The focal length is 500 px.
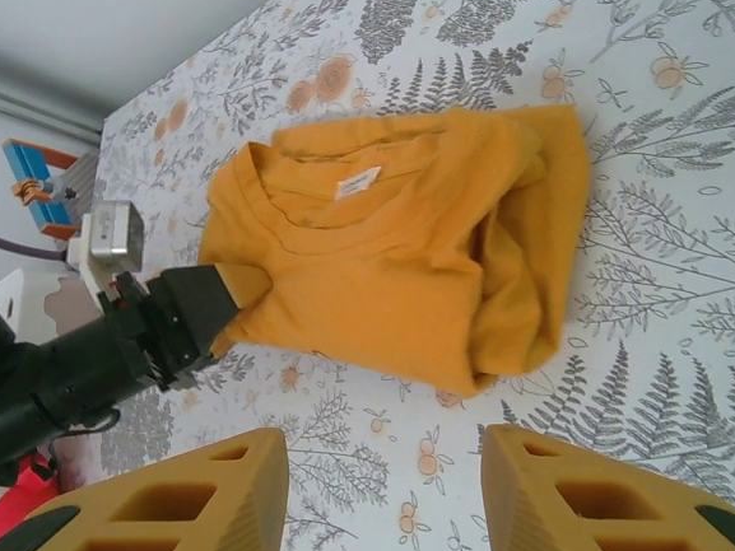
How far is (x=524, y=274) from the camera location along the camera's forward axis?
23.3 centimetres

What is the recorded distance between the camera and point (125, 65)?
0.693 metres

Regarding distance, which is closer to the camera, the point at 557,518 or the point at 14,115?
the point at 557,518

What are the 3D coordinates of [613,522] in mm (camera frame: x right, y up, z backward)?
(30, -30, -60)

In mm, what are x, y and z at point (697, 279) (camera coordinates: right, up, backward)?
(144, -2, -214)

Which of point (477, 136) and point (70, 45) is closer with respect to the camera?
point (477, 136)

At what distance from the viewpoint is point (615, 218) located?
241 mm

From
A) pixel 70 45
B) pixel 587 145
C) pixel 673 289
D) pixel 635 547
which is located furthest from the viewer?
pixel 70 45

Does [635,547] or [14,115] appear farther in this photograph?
[14,115]

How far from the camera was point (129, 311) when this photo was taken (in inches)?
11.65

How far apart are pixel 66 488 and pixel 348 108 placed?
1.829 ft

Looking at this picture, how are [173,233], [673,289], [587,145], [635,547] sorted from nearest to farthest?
[635,547], [673,289], [587,145], [173,233]

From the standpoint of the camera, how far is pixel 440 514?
10.84 inches

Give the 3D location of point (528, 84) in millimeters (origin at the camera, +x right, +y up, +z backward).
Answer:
(93, 111, -286)

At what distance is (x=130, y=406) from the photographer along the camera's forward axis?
0.535 m

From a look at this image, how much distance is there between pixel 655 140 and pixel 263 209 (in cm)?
24.2

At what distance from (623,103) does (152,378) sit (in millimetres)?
299

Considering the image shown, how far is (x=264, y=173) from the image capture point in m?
0.372

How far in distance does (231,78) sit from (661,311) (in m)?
0.459

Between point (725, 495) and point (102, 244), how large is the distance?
355mm

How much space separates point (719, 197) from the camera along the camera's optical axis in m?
0.213

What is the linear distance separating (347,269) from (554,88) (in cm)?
15.3

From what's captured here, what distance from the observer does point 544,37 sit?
0.284 metres
